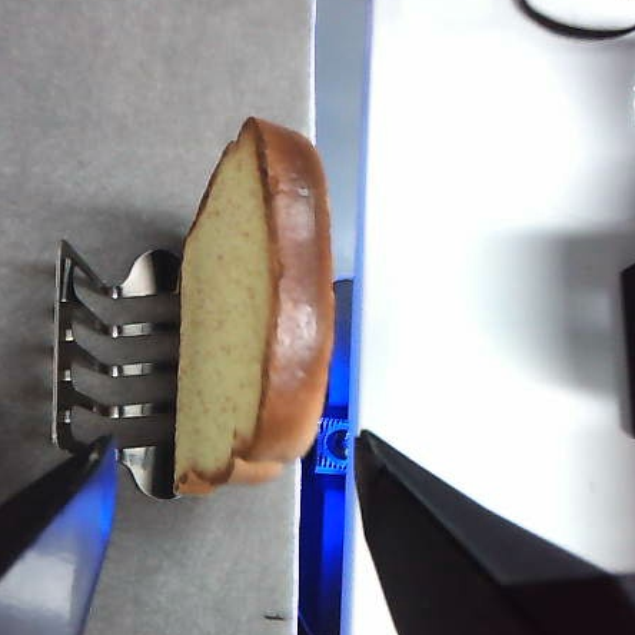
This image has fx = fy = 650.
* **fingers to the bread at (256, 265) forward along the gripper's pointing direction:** 65 mm
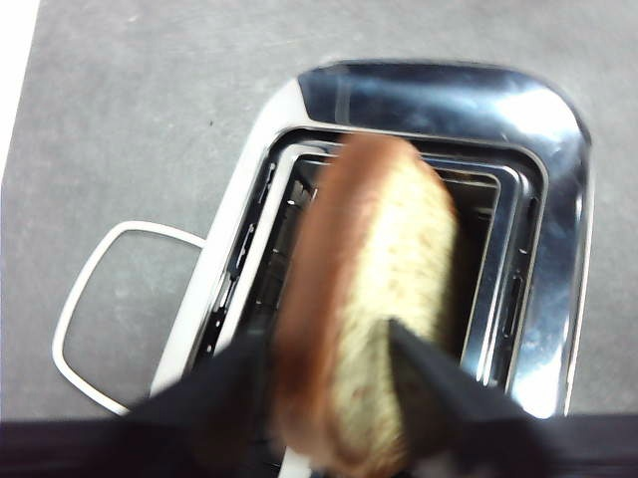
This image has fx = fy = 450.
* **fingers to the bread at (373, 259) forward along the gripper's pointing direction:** 13 mm
